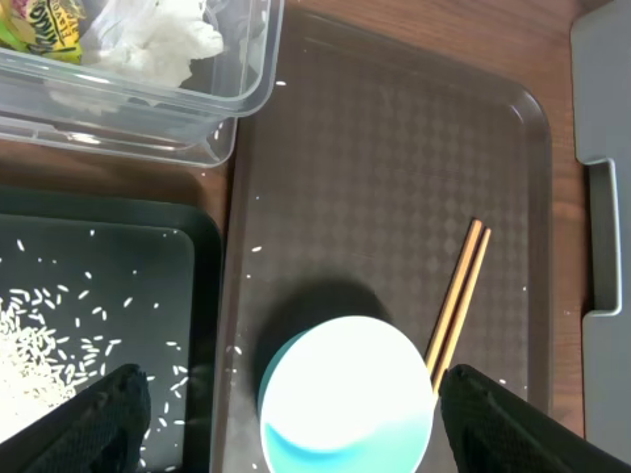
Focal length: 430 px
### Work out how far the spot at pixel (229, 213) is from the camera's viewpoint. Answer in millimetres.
around 294 mm

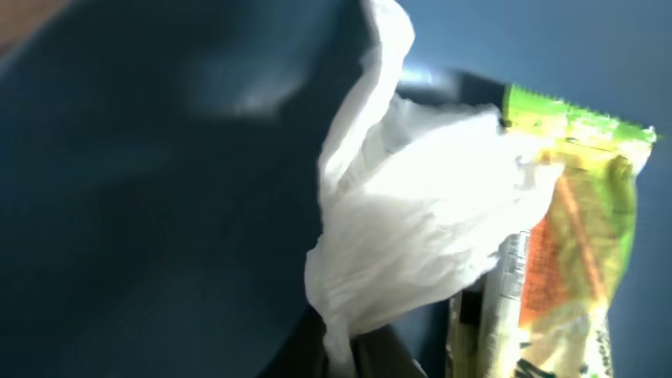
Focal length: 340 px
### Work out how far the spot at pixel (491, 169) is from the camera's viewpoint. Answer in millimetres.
around 90 mm

